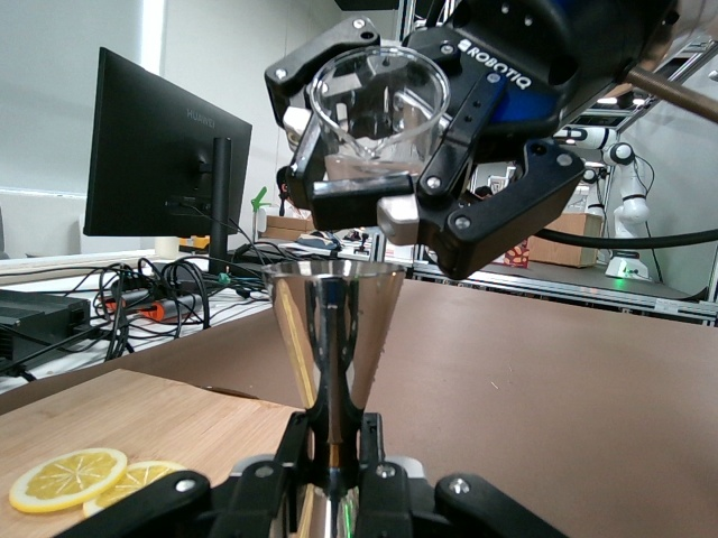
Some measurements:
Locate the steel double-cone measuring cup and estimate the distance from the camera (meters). <334, 325>, 0.116m
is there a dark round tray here nope
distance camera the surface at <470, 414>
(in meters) about 0.461m
